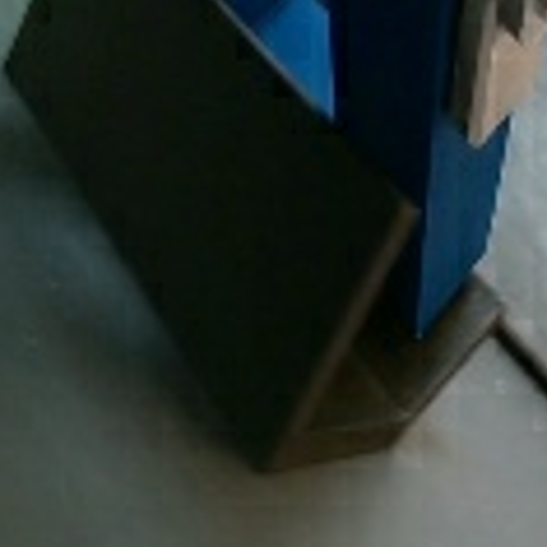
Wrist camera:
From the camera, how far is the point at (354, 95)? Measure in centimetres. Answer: 14.7cm.
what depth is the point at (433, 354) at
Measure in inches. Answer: Estimated at 7.8in.
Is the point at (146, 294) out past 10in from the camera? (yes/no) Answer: No.
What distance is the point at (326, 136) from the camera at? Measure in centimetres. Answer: Around 14.3cm.
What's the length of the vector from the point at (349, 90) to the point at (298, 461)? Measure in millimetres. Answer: It's about 59mm.
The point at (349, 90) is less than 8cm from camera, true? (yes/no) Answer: No.
